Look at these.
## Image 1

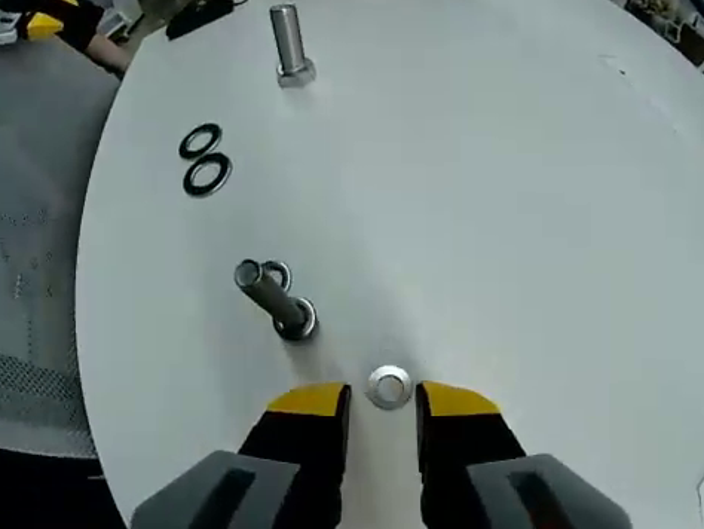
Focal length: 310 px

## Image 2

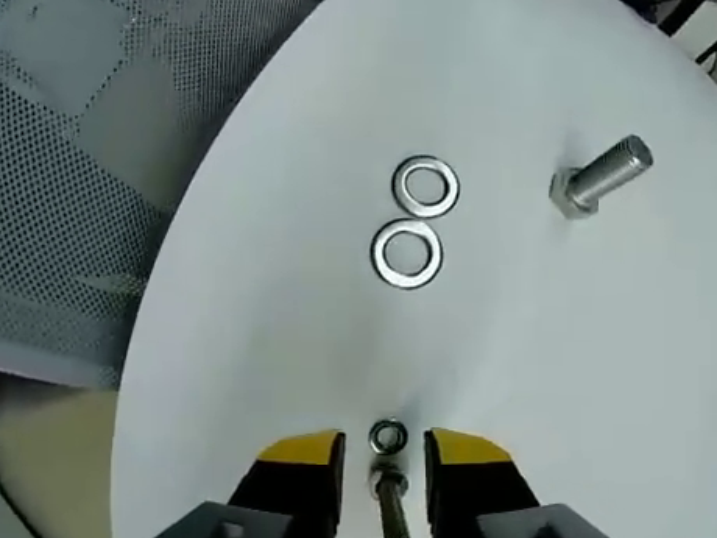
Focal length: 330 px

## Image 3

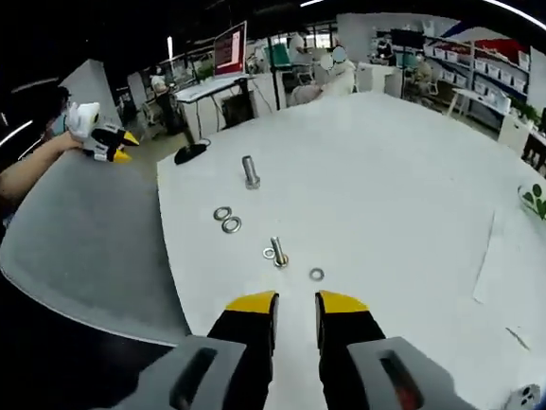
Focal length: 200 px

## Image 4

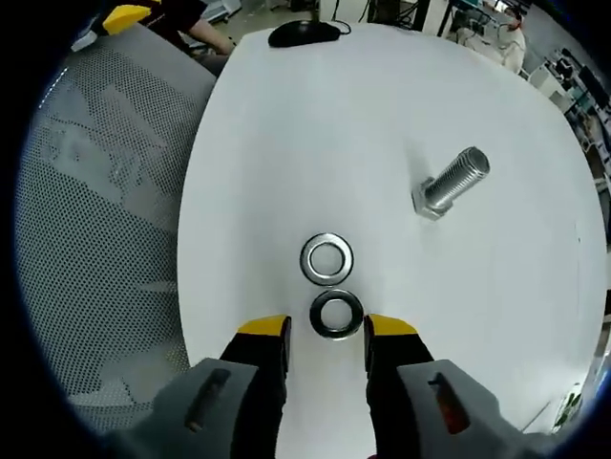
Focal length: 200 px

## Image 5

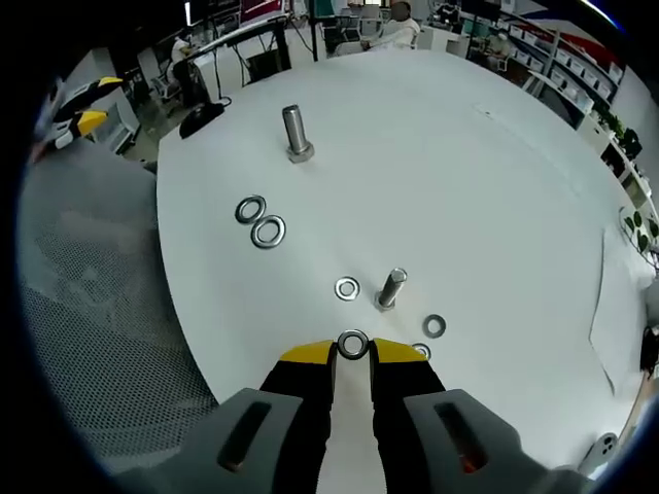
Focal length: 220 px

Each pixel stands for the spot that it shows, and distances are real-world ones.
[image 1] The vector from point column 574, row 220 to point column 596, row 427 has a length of 116 mm.
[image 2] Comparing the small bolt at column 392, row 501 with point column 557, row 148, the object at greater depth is point column 557, row 148.
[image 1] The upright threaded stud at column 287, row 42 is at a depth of 182 mm.
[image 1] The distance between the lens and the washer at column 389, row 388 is 125 mm.
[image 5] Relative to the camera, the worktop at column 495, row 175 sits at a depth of 225 mm.
